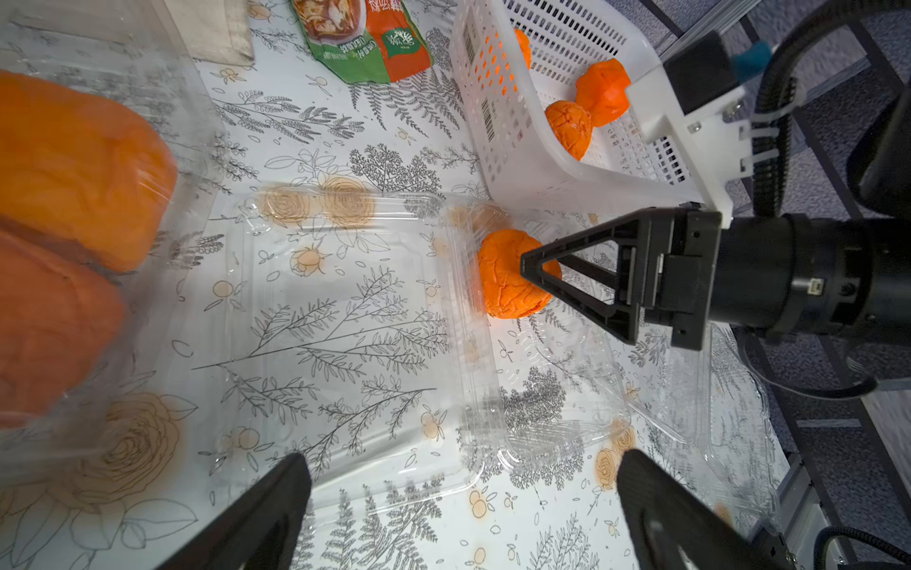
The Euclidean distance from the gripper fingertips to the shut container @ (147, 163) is 6.2in.
